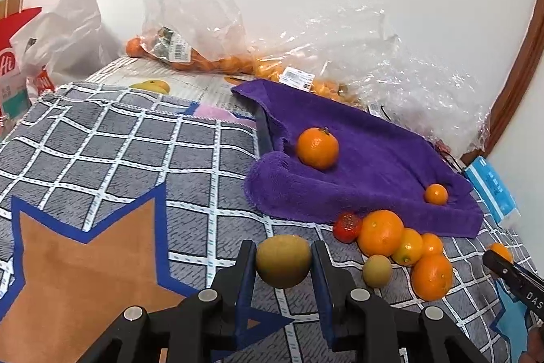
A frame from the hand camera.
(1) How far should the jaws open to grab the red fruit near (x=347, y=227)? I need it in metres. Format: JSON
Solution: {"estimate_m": 0.021}
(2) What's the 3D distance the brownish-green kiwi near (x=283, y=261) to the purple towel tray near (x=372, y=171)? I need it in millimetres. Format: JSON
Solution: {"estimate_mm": 228}
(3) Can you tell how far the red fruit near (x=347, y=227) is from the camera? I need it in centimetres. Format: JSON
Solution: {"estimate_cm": 18.8}
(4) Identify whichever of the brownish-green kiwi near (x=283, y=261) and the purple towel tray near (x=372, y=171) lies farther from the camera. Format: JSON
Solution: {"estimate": "purple towel tray"}
